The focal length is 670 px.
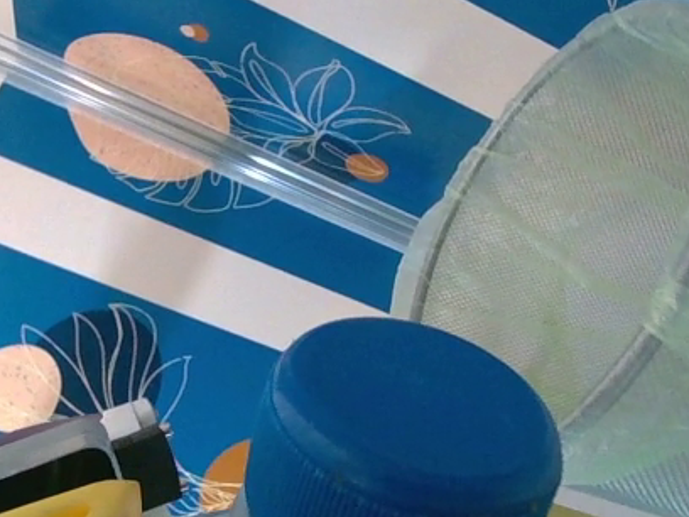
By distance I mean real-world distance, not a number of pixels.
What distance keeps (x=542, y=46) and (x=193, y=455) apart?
59.4 centimetres

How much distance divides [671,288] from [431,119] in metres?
0.563

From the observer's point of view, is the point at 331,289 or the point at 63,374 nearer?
the point at 63,374

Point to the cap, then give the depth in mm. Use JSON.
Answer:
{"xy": [396, 500], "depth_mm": 63}

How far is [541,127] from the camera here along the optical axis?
17.88 inches

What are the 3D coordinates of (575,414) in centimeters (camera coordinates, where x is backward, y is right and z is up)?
(-26.3, 9.0, -6.1)

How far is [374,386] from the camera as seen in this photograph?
0.245ft

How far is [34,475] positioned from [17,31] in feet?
2.663

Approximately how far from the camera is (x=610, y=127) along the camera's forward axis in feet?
1.439

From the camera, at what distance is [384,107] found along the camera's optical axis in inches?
30.71

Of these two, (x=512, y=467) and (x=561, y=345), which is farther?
(x=561, y=345)

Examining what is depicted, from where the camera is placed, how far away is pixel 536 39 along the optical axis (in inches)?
25.16

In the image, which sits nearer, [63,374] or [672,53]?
[672,53]

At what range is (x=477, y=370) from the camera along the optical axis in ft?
0.266

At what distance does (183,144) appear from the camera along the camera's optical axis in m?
0.900

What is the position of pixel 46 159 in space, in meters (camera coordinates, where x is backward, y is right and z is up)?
(-0.841, -0.386, 0.128)

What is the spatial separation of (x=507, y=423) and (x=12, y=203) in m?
0.857

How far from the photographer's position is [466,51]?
0.673 meters
